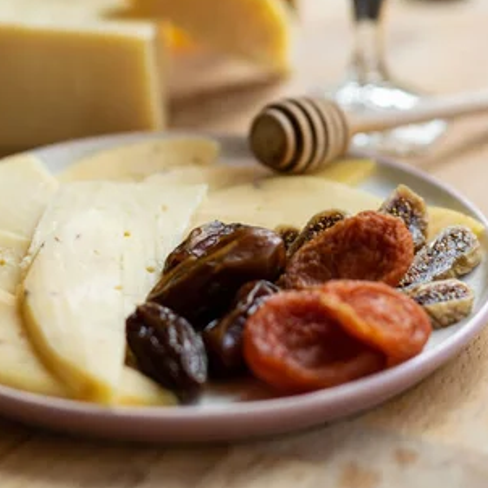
Tell me the distance from the viewpoint to the dried date seen at (220,273). Roughly 62.0 cm
Tell me how far it is between the spot at (311,23) and the dried date seen at (220,273). Roughly 33.3 cm
Tell me which of the spot at (131,120) and the spot at (311,23) is more distant from the lens. The spot at (311,23)
I'm trying to figure out if the spot at (104,34) or the spot at (91,238) is closer to the camera. Which? The spot at (91,238)
How far from the spot at (104,34) is the spot at (91,238)? Roughly 16.5 cm
